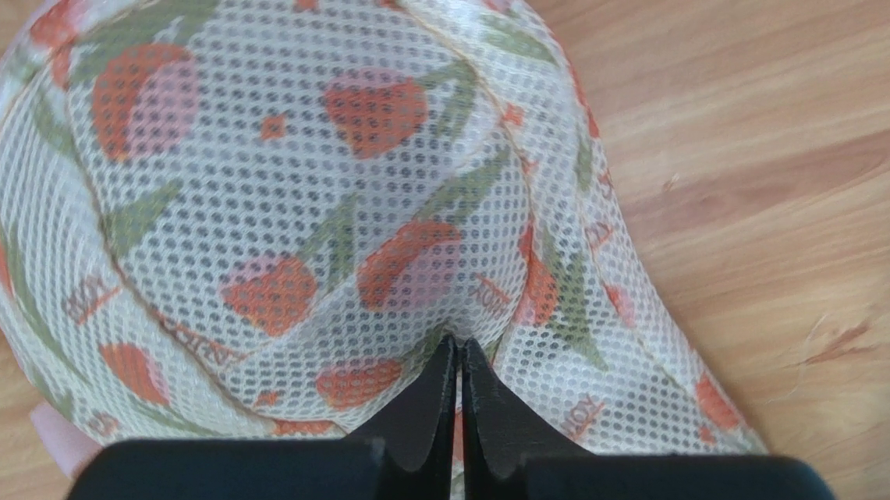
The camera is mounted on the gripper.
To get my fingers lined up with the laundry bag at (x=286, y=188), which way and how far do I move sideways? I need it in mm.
left by 39
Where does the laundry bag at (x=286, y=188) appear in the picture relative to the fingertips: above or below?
above
